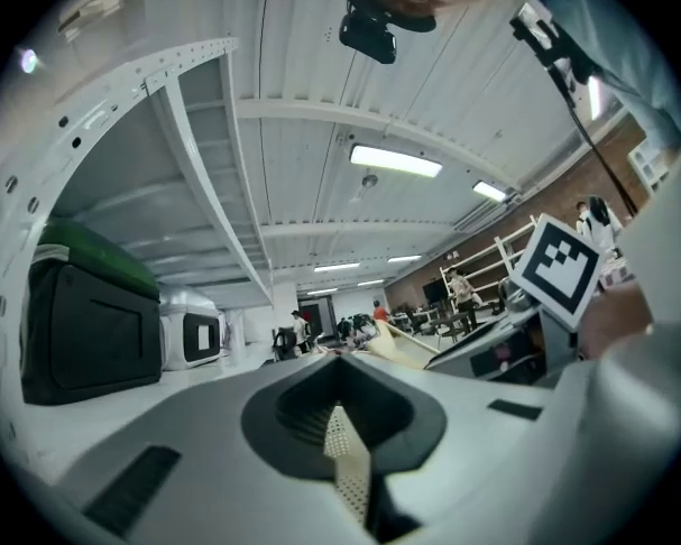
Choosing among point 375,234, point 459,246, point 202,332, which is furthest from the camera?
point 459,246

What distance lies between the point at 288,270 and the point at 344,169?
324.1 centimetres

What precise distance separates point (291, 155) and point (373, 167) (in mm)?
1067

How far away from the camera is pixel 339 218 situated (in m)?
2.98

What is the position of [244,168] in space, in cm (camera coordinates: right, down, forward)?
(-45.7, -49.2, 66.1)

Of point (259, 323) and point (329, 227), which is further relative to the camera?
point (259, 323)

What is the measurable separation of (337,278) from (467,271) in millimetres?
3925

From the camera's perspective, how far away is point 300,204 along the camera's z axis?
2419 millimetres

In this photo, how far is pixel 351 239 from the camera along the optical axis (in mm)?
3821

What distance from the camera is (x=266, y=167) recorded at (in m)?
1.66

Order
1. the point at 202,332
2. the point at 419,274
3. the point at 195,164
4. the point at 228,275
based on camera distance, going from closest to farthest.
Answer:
the point at 195,164 → the point at 202,332 → the point at 228,275 → the point at 419,274

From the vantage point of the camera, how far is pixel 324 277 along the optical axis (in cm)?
525.0

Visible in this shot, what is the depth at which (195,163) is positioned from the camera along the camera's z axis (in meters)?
0.23

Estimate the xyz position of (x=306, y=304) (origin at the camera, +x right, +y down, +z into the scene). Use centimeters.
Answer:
(-117.4, 112.3, 579.6)

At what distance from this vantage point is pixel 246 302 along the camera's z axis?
1365 mm

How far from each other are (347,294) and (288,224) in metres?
3.46

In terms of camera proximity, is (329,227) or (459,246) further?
(459,246)

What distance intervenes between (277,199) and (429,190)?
2.54 meters

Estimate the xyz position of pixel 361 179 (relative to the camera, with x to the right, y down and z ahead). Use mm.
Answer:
(302, -1303, 2191)

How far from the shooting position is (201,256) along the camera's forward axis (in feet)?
1.86

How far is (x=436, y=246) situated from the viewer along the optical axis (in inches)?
196.53

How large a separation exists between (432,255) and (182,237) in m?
5.82

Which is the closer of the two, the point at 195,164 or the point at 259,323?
the point at 195,164
